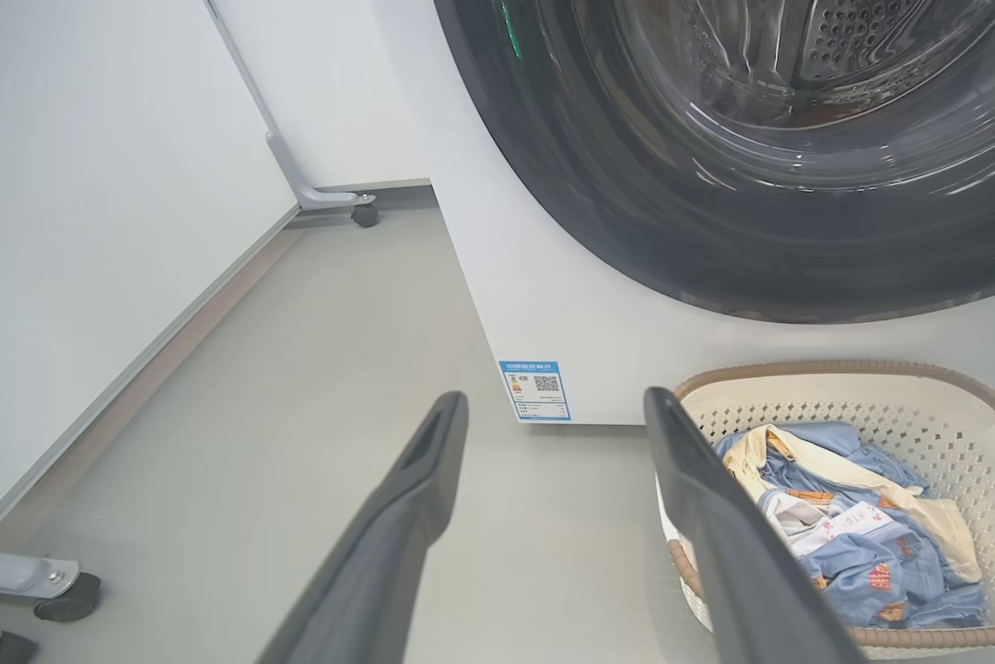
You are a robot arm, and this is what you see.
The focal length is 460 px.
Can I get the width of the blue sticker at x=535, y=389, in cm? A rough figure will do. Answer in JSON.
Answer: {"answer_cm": 6}
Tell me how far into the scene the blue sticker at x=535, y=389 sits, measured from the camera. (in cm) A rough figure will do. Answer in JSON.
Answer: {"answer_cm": 47}
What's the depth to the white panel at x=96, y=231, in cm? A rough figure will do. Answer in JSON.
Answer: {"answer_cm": 64}
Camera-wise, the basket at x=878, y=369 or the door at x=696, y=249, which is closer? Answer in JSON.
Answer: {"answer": "door"}
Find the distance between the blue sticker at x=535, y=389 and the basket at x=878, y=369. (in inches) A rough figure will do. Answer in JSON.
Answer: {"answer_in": 12}
